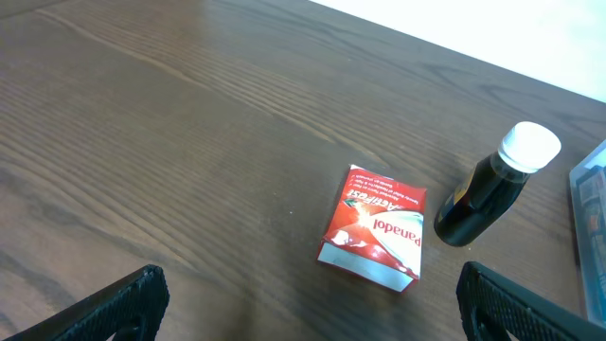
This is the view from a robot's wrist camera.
**Would you say the white cap is less than 40 centimeters from the gripper's fingertips? Reply YES or NO.**
YES

**Operator check: the red packet left or right of TCP? Answer in a sentence.**
It's right for the red packet.

**What's the approach distance from the fingertips to the red packet? Tell me briefly.**
10.7 centimeters more.

